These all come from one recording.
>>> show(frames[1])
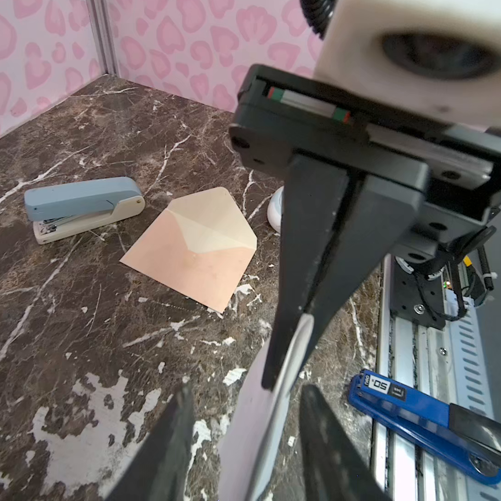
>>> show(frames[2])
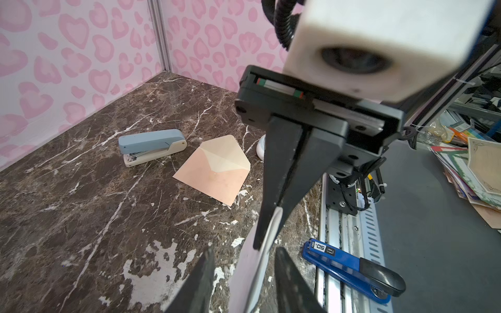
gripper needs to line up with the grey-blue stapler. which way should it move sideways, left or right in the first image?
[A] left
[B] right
[A]
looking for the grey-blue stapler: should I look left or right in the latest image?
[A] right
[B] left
[B]
